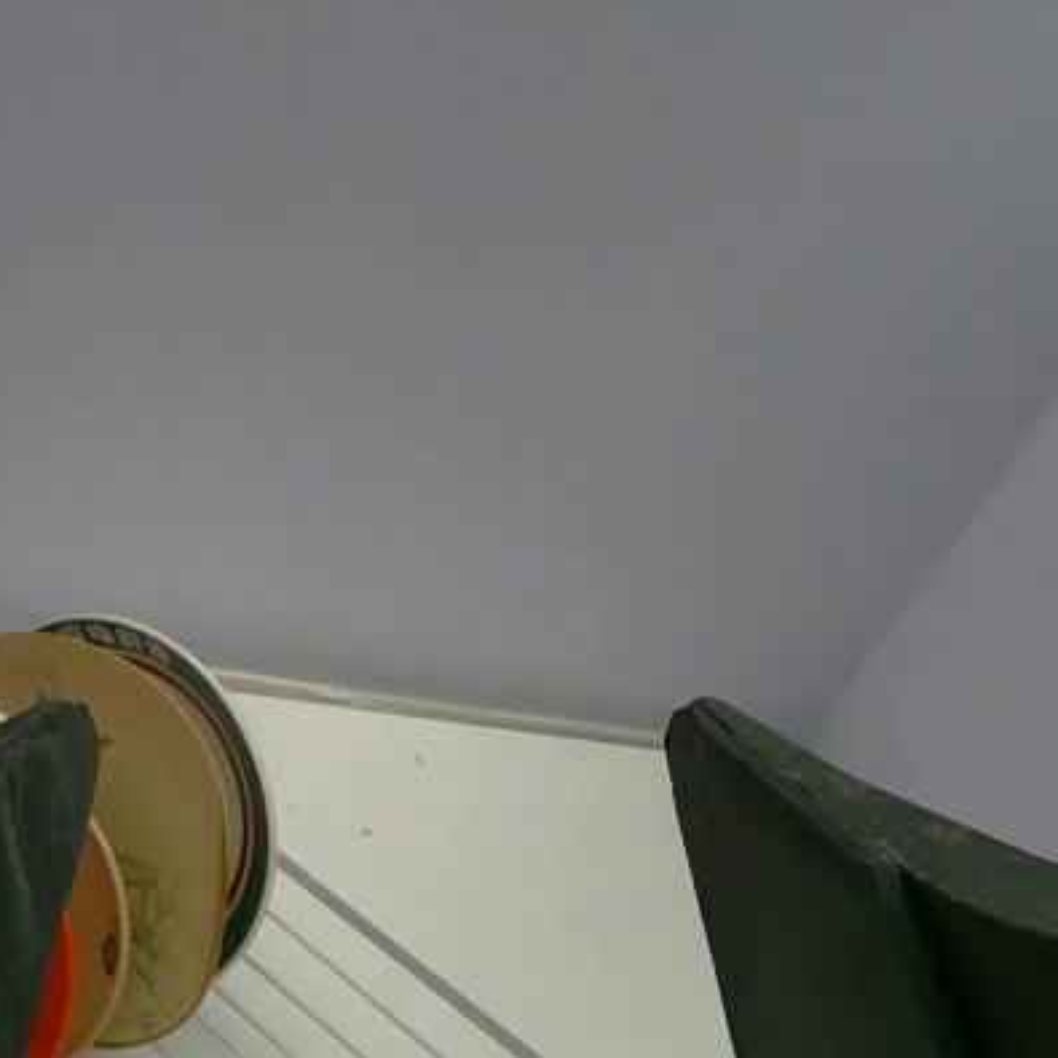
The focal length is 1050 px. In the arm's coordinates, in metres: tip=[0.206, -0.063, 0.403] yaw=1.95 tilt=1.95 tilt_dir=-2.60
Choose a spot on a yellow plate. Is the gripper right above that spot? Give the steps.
Yellow plate: at (156, 796)
Going straight down, the gripper lands: below the picture
Error right in the picture ~ -0.028 m
Error up in the picture ~ 0.261 m
Picture right, in the arm's axes = (cos(yaw), sin(yaw)) = (cos(1.95), sin(1.95)) = (-0.370, 0.929)
Picture up, in the arm's axes = (-sin(yaw), cos(yaw)) = (-0.929, -0.370)
Move = error right * picture right + error up * picture up = -0.028 * (-0.370, 0.929) + 0.261 * (-0.929, -0.370) = (-0.232, -0.123) m
Goal = tip + move = (0.206, -0.063) + (-0.232, -0.123) = (-0.026, -0.186) m
Length of the move = sqrt((-0.232)**2 + (-0.123)**2) = 0.263 m
Lined up (within 0.02 m)? 0.263 >= 0.02, so no
